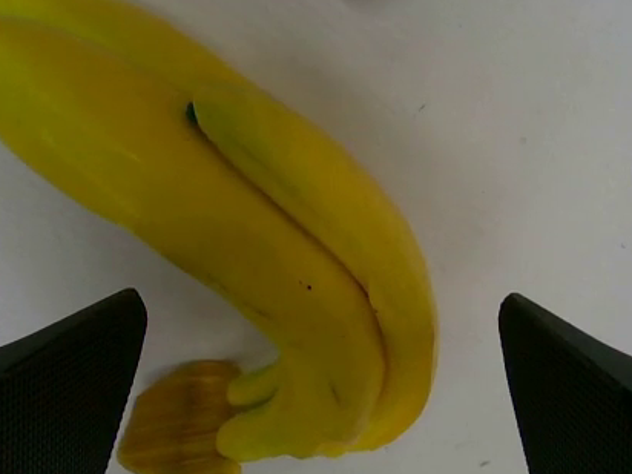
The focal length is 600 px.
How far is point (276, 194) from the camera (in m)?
0.137
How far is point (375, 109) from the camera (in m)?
0.184
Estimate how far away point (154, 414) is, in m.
0.217
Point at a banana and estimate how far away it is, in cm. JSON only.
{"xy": [94, 123], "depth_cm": 12.6}
